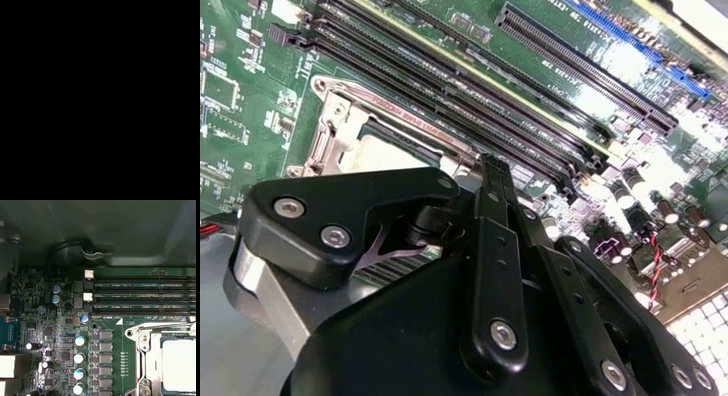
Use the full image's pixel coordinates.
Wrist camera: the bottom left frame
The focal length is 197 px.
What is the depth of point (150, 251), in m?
0.166
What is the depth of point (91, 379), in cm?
17.4
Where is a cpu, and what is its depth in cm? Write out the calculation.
Pixel: (186, 365)
Edge pixels: (187, 339), (187, 391)
Size in the image = 391 − 339 = 52 px
Physical size ≈ 4.4 cm
Depth = focal length × physical size / size in the image = 197 × 4.4 / 52 = 16.7 cm
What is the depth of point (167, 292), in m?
0.183
